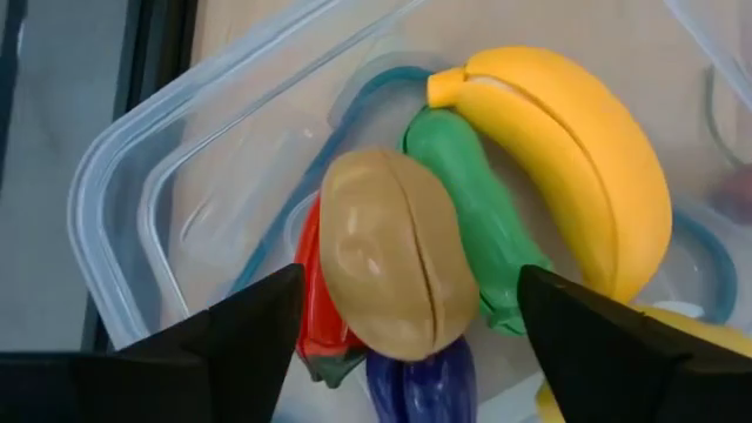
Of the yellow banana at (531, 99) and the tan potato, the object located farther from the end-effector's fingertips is the yellow banana.
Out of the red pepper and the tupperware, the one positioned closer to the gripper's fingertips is the red pepper.
